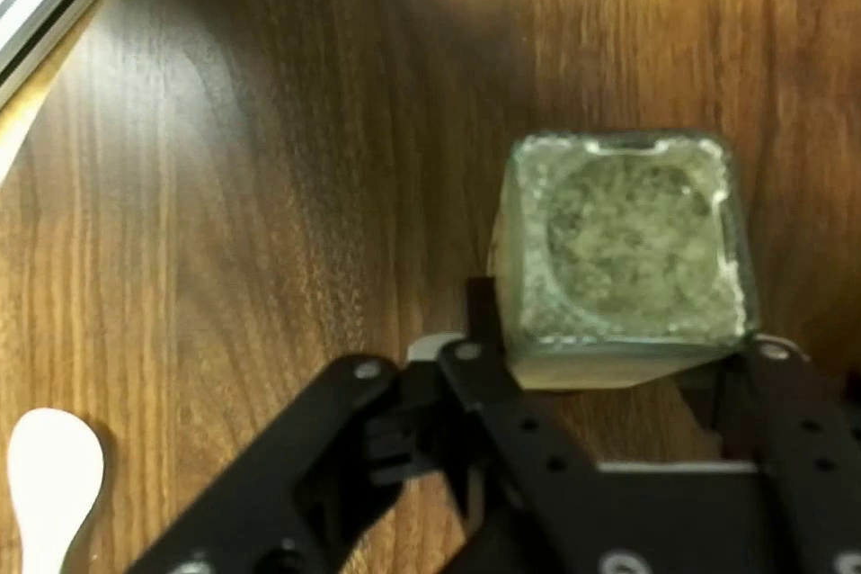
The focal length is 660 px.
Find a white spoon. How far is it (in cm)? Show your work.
Location: (55, 462)
Opposite edges: (10, 491), (99, 491)
Size in pixels = 99 − 10 = 89 px
Real size ≈ 3.5 cm
Depth = focal length × real size ÷ size in pixels = 660 × 3.5 ÷ 89 = 26.0 cm
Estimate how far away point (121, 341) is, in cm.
25.6
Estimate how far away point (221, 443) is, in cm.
25.1
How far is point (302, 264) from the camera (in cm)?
25.1
